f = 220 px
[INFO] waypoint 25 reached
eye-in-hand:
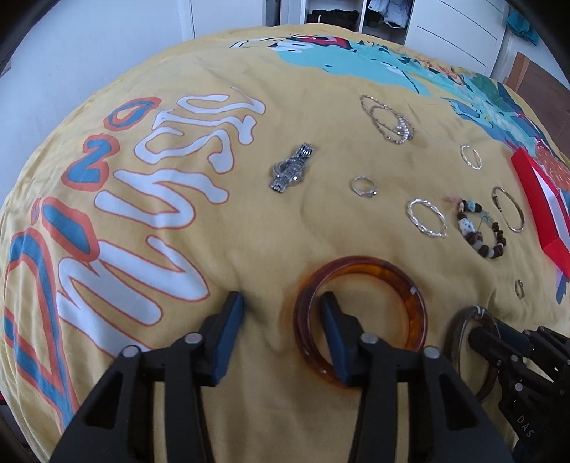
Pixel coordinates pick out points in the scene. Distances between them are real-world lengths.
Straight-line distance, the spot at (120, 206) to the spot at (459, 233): 26.2 centimetres.
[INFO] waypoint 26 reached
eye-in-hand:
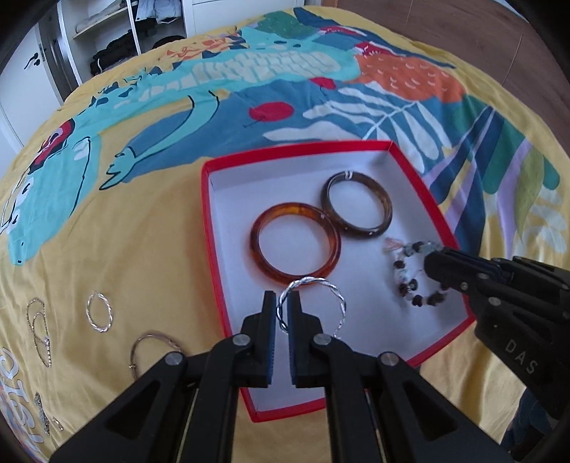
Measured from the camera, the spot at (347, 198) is 20.9 centimetres away.
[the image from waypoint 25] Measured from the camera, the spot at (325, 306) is 10.2 centimetres away.
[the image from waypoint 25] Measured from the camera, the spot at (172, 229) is 11.6 centimetres away.
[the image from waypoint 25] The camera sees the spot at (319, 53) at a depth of 33.2 centimetres.
